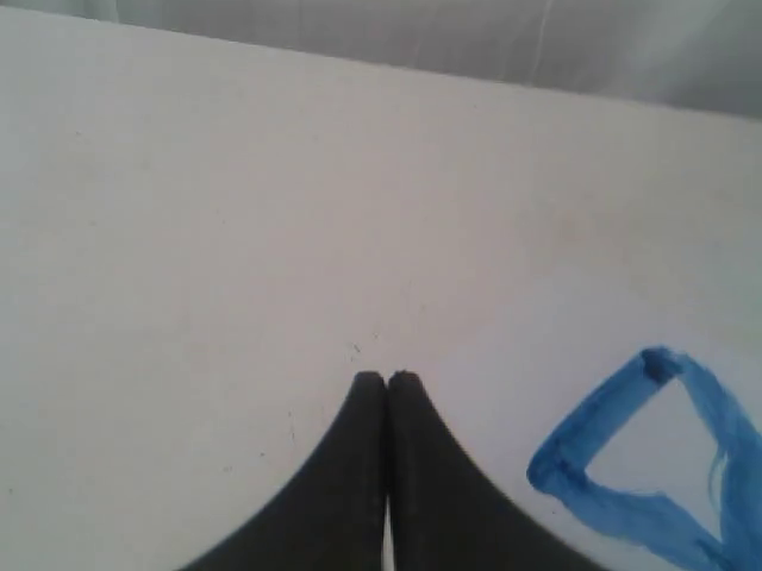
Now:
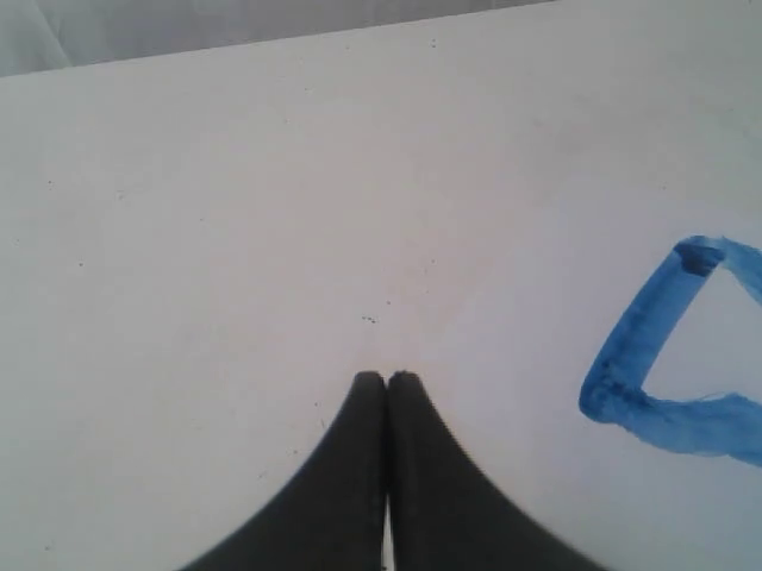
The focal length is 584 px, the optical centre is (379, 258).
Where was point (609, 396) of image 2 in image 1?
[554, 471]
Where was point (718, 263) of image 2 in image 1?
[675, 376]
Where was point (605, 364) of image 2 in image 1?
[556, 442]
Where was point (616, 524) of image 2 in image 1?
out of view
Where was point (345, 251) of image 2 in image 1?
[346, 276]
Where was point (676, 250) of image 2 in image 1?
[642, 355]
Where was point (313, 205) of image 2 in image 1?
[325, 224]
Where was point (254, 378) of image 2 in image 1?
[239, 376]
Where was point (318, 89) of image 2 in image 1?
[349, 113]
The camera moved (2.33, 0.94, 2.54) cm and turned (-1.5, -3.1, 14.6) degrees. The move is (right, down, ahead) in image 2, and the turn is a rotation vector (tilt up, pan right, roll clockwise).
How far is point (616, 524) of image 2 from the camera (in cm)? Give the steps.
In image 1: out of view, so can't triangulate
Estimated depth: about 23.1 cm
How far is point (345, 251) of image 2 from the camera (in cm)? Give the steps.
In image 1: (346, 276)
Lens distortion: small
Corrected for the turn = (346, 276) rotated by (1.5, 3.1, -14.6) degrees = (381, 265)
Disparity in x = 381 - 345 = 36 px
Pixels from centre = 381 - 379 = 2 px
Depth = (focal length * move right - pixels from centre * move ahead) / disparity = (584 * 2.33 - 2 * 2.54) / 36 = (1360.72 - 5.08) / 36 = 1355.64 / 36 = 37.7 cm
